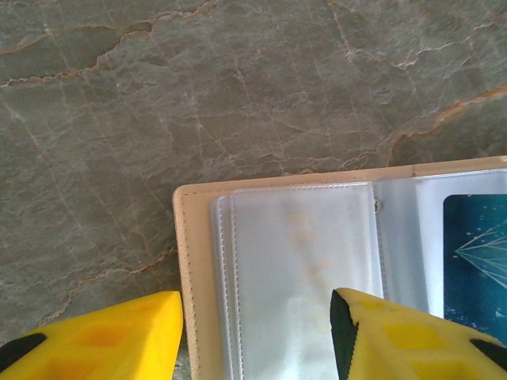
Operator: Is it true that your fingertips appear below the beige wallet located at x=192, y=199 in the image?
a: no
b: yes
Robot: b
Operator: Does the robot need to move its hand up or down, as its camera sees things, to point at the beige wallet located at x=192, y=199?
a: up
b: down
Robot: a
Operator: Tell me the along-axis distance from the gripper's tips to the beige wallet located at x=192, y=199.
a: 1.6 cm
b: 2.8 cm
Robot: b
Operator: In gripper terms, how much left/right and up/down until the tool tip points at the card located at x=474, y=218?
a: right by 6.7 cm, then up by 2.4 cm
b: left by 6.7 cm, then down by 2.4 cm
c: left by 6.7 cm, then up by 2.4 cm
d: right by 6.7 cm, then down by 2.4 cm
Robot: a
